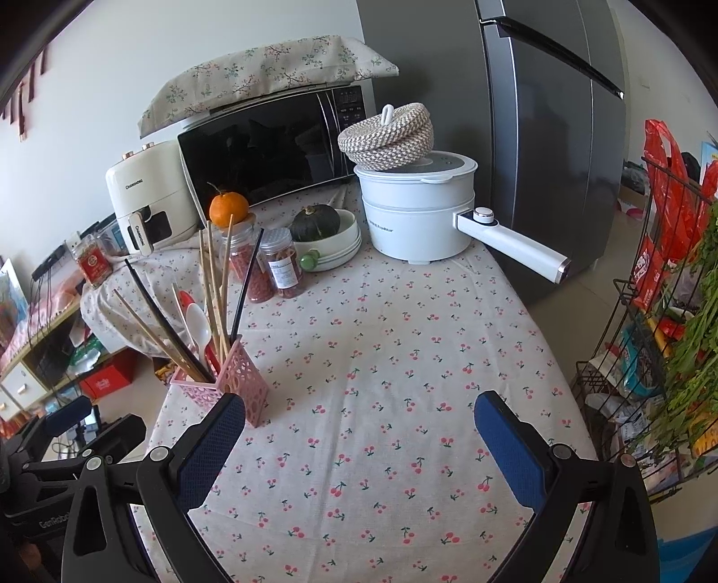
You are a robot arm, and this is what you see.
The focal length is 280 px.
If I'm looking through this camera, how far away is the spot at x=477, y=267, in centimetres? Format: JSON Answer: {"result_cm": 48.6}
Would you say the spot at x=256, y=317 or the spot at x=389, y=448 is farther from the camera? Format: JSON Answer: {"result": "spot at x=256, y=317"}
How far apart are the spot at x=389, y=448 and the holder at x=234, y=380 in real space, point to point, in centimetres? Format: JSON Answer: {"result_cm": 18.7}
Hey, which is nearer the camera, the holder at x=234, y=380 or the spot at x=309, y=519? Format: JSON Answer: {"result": "spot at x=309, y=519"}
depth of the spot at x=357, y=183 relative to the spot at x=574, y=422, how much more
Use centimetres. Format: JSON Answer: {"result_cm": 47.3}
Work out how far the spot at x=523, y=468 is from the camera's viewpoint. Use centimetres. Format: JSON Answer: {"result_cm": 6.6}
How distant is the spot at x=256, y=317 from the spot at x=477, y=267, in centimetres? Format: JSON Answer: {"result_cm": 42.0}
